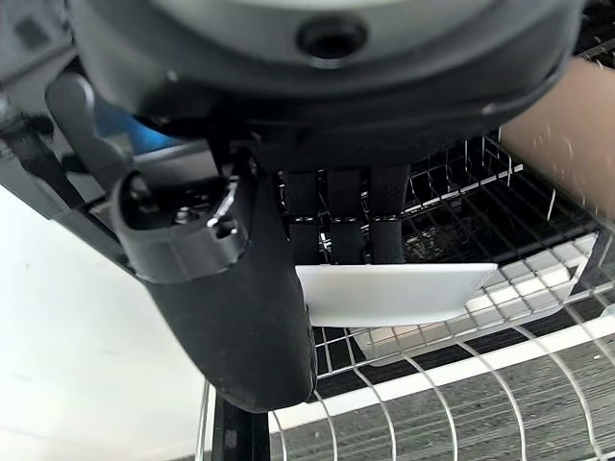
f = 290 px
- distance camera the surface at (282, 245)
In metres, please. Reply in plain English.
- Maybe 0.072 m.
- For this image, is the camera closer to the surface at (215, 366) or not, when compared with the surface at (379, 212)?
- Yes.
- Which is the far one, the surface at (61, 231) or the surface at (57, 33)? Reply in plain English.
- Probably the surface at (61, 231).
